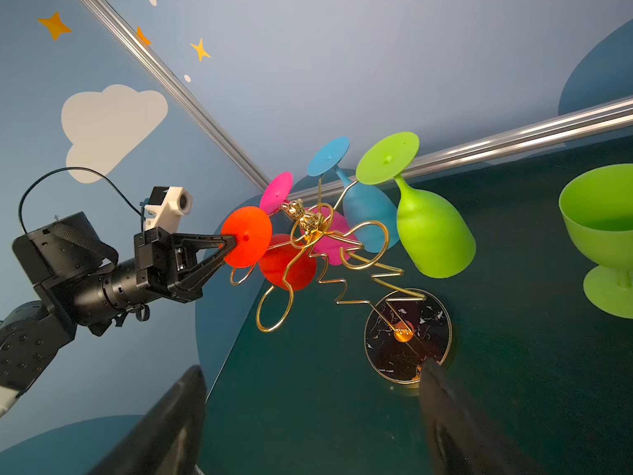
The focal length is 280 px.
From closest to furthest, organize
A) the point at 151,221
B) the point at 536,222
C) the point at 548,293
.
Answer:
the point at 151,221 → the point at 548,293 → the point at 536,222

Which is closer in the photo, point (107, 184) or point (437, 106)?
point (437, 106)

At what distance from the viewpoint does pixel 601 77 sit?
445 millimetres

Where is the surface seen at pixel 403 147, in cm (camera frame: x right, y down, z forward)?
(9.3, -9.1, 30.0)

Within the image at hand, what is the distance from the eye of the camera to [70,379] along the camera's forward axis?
61.4 centimetres

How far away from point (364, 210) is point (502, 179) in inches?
13.22

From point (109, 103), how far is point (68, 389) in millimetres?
630

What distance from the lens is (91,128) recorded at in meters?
0.647

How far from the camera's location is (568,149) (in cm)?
52.1

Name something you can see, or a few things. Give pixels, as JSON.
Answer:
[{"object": "red wine glass", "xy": [246, 242]}, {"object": "wine glass rack", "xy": [407, 334]}, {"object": "green glass", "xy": [623, 231]}]

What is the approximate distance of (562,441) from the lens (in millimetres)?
338

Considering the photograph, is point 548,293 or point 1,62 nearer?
point 548,293

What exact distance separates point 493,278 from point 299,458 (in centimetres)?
43.5

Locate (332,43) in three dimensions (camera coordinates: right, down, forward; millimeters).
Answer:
(32, -362, 536)

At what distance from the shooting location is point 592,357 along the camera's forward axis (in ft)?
1.174

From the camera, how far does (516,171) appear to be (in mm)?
561

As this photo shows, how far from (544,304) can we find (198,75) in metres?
0.876

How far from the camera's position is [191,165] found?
2.690 feet
